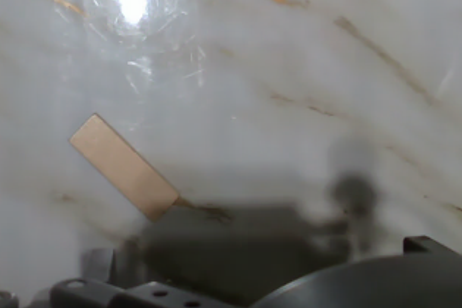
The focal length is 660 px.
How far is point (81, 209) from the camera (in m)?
0.428
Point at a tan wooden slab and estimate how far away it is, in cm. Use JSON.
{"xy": [109, 153], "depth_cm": 42.6}
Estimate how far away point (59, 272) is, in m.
0.429
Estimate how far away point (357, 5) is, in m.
0.425
